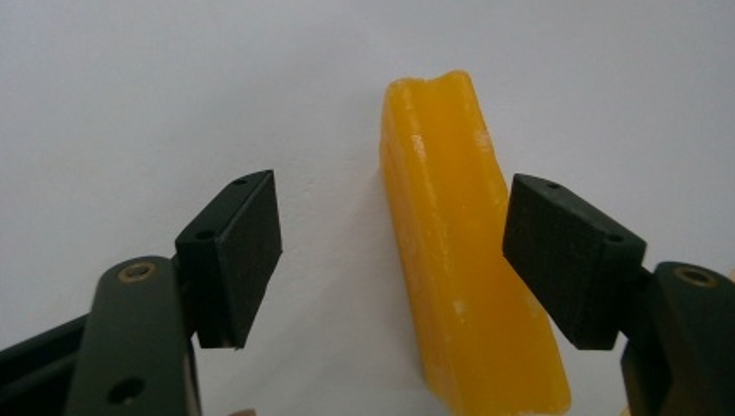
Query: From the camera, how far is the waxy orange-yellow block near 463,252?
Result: About 10.9 centimeters.
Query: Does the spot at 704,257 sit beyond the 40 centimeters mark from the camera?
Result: Nope.
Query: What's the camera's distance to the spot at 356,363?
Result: About 15.9 centimeters.
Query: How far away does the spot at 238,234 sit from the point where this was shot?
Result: About 8.1 centimeters.
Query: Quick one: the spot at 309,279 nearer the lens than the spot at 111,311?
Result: Nope.
